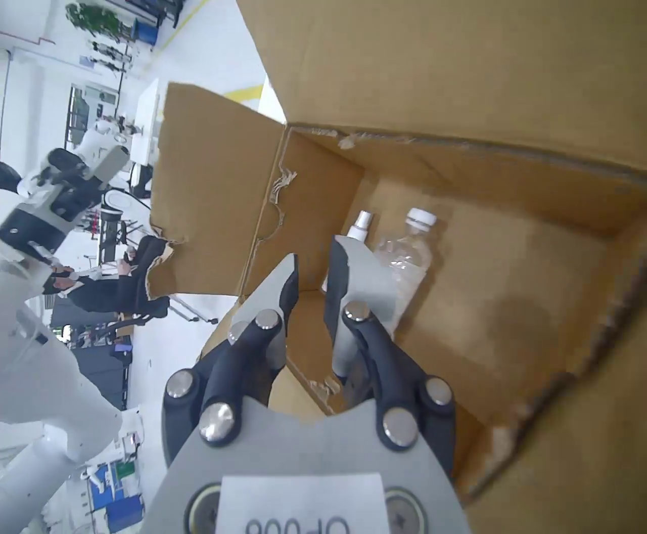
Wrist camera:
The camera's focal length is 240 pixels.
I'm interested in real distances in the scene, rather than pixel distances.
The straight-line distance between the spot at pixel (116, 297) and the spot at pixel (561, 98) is 2129 millimetres.
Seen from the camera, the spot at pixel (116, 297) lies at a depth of 1600 millimetres.
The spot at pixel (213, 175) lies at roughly 264 millimetres from the camera.
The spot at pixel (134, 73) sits 4899 millimetres from the camera.
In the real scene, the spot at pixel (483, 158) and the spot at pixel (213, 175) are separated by 248 millimetres, point to point.
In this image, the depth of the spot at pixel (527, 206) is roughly 212 millimetres.
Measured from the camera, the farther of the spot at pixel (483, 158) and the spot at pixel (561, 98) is the spot at pixel (483, 158).
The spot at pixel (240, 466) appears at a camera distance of 49 millimetres.
